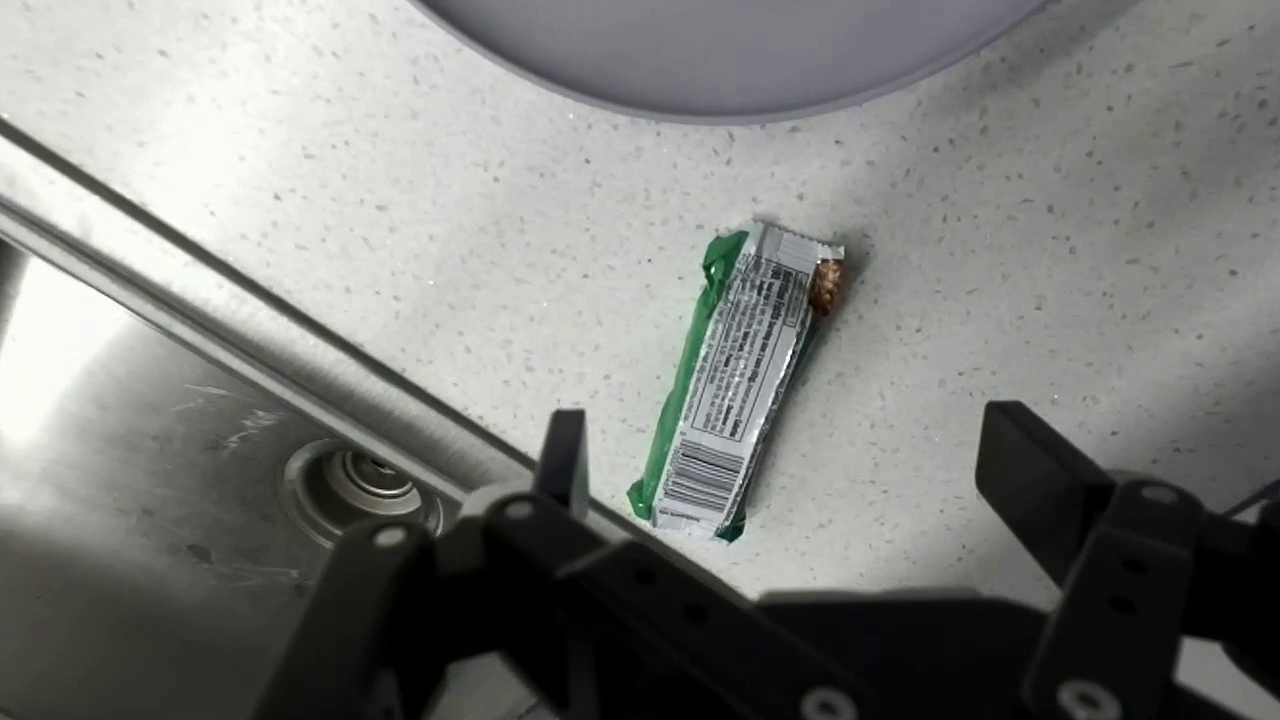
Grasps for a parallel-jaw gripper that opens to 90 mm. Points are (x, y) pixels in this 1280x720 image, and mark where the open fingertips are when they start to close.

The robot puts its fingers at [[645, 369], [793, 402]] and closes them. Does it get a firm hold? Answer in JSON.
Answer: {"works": true}

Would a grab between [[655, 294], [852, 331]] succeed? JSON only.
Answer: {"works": true}

